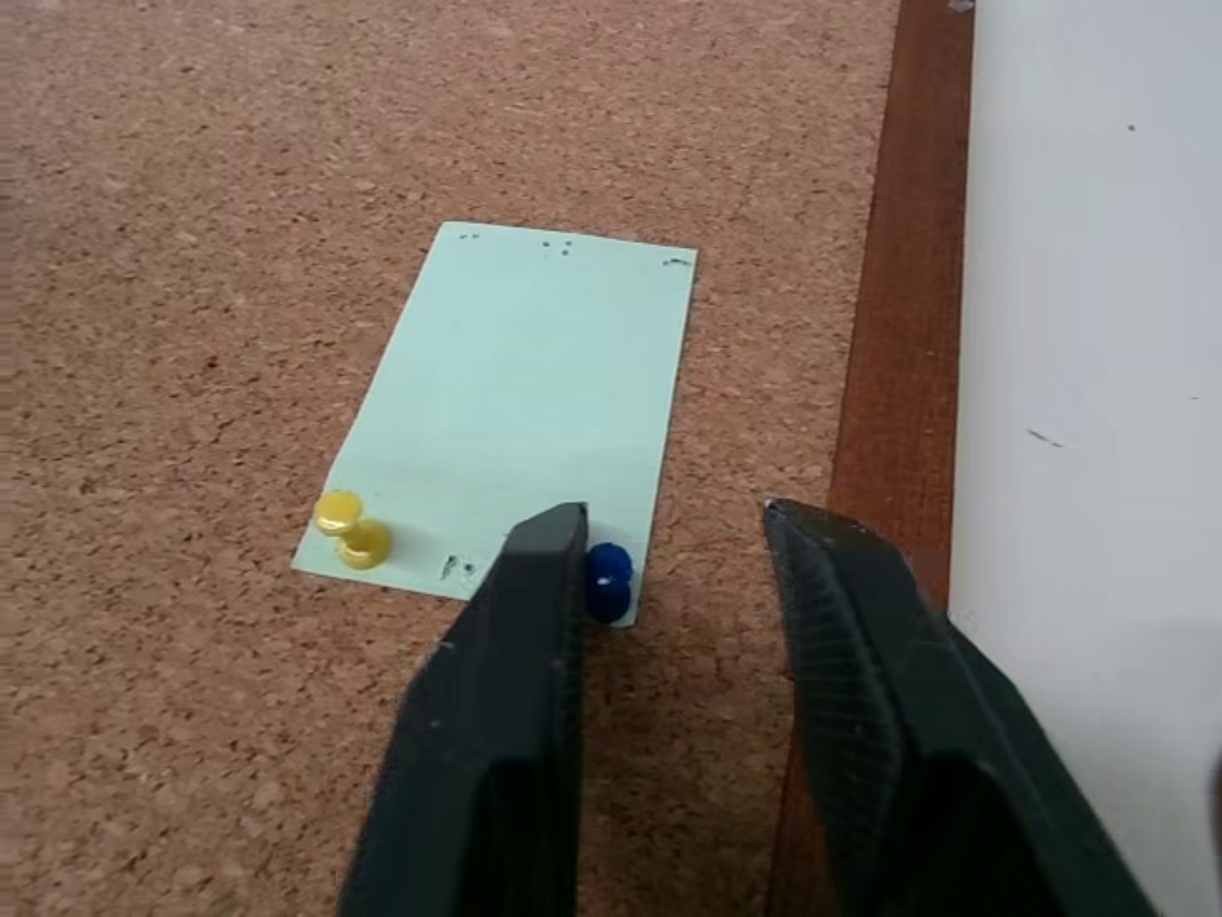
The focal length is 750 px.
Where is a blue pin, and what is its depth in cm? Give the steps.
Position in the image: (608, 579)
Opposite edges: (609, 543), (609, 623)
Size in pixels = 623 - 543 = 80 px
Real size ≈ 1.1 cm
Depth = focal length × real size / size in pixels = 750 × 1.1 / 80 = 10.3 cm
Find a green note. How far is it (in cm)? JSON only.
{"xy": [526, 409], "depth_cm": 12.5}
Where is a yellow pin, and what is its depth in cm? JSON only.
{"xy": [348, 530], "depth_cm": 10.1}
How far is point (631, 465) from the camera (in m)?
0.119
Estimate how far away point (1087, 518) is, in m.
0.123
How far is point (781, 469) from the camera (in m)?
0.118
